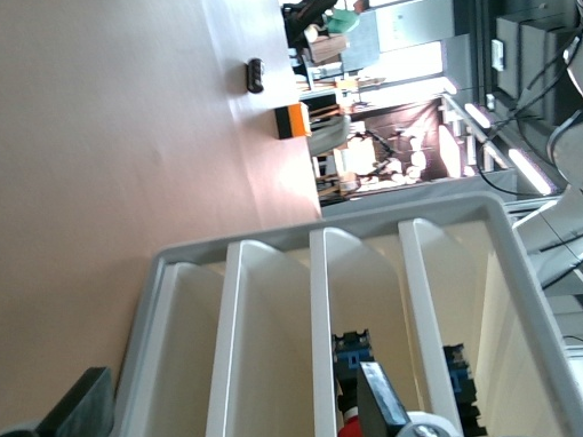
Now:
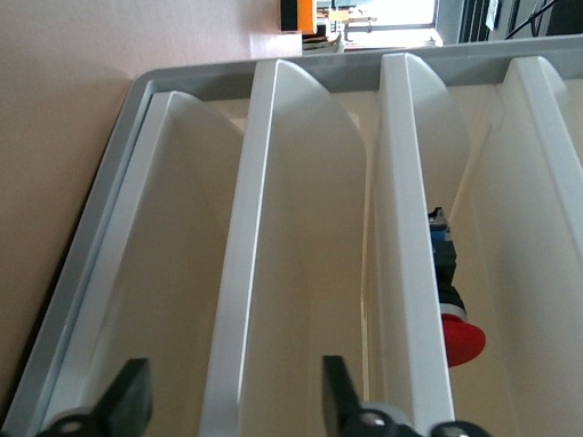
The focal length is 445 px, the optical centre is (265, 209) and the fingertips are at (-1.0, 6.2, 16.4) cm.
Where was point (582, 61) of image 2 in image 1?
[450, 215]
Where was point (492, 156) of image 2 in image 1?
[403, 284]
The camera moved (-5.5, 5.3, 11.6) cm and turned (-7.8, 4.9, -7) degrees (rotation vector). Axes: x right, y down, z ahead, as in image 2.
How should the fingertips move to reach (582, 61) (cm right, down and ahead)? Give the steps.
Same point in image 1: (450, 215)
Lens distortion: small
Corrected for the turn = (450, 215) rotated by (7.8, -4.9, 7) degrees = (409, 175)
Parallax in x = 409 - 582 = -173 px
Pixels from centre = 409 - 265 = 144 px
Depth = (focal length · move right - pixels from centre · move ahead) / parallax = (445 · (-5.5) - 144 · 11.6) / (-173) = (-2447.5 - 1670.4) / (-173) = -4117.9 / (-173) = 23.8 cm
Right of the camera ≈ 17.2 cm
Down from the camera ≈ -8.0 cm
Offset = (right, down, depth) - fingertips = (17.2, -8.0, 23.8) - (-1.0, 6.2, 16.4) = (18.2, -14.2, 7.4) cm
Is that point where the fingertips would close? no
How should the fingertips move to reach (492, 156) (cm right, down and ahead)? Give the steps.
Same point in image 1: (403, 284)
Lens distortion: small
Corrected for the turn = (403, 284) rotated by (7.8, -4.9, 7) degrees = (354, 235)
Parallax in x = 354 - 492 = -138 px
Pixels from centre = 354 - 265 = 89 px
Depth = (focal length · move right - pixels from centre · move ahead) / parallax = (445 · (-5.5) - 89 · 11.6) / (-138) = (-2447.5 - 1032.4) / (-138) = -3479.9 / (-138) = 25.2 cm
Right of the camera ≈ 13.0 cm
Down from the camera ≈ -3.1 cm
Offset = (right, down, depth) - fingertips = (13.0, -3.1, 25.2) - (-1.0, 6.2, 16.4) = (14.0, -9.3, 8.8) cm
Is that point where the fingertips would close? no
